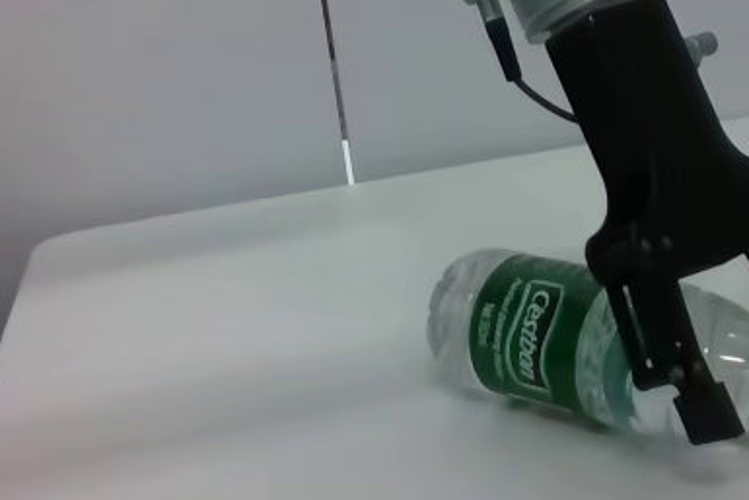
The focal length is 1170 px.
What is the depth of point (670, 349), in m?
0.367
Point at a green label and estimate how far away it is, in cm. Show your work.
Position in the image: (532, 304)
Edges: (522, 397), (542, 260)
Span in the image = √((542 − 522)² + (397 − 260)²) = 138 px
Real span ≈ 5.6 cm
Distance from the camera = focal length × real span ÷ span in the image = 1170 × 5.6 ÷ 138 = 47.5 cm
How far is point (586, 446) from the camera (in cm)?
45.7
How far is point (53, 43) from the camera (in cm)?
78.9
